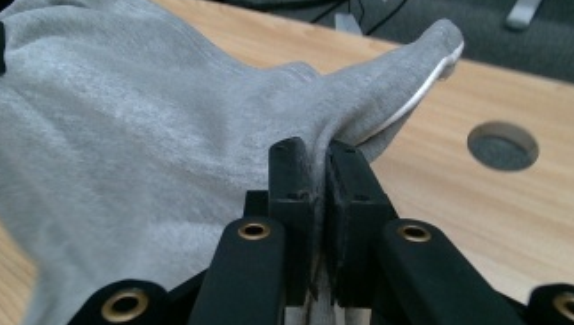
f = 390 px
> I need to know: is the surface at (361,167) nearer the camera than the surface at (363,2) is?
yes
> which one is more distant the surface at (448,155) or the surface at (276,59)
the surface at (276,59)
> Depth-wise, which is further back, the surface at (382,235) or the surface at (523,274)?
the surface at (523,274)
> How far does the camera sit from the surface at (297,201)?
around 7.7 cm
> Measure the surface at (276,59) to the surface at (382,235), straight line.
around 35.6 cm
> Give an estimate of the distance between the surface at (523,274) and the surface at (361,167).
around 21.4 cm
